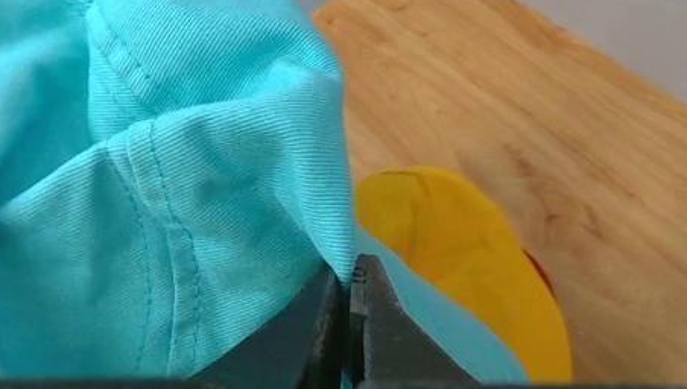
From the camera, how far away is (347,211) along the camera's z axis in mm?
129

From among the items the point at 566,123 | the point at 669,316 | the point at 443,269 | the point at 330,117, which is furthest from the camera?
the point at 566,123

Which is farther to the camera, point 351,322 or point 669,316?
point 669,316

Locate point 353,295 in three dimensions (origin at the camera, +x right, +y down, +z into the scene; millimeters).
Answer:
(2, 18, 116)

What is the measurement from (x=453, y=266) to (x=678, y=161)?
30.2 centimetres

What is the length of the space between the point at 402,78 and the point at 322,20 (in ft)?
0.53

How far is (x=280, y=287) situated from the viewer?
140 millimetres

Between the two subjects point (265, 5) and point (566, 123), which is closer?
point (265, 5)

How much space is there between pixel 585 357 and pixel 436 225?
0.23m

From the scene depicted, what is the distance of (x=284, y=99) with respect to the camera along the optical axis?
128 mm

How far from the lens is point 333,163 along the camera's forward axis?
128mm

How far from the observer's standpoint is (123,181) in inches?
5.42

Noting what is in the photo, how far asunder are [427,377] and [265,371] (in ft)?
0.07

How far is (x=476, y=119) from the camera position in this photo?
61.4cm

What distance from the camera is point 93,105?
147 mm

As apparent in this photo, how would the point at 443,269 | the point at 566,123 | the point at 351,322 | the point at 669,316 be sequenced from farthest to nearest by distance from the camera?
the point at 566,123, the point at 669,316, the point at 443,269, the point at 351,322

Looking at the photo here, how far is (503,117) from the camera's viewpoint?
23.76 inches

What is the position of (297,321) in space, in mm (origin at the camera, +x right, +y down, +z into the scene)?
(-7, 20, 102)

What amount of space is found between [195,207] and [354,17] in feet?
2.19

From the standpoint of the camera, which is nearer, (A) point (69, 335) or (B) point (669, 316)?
(A) point (69, 335)

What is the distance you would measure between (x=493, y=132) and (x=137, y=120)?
49.2 cm

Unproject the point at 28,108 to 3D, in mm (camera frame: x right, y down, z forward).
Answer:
(-68, -19, 145)

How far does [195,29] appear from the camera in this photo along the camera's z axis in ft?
0.45
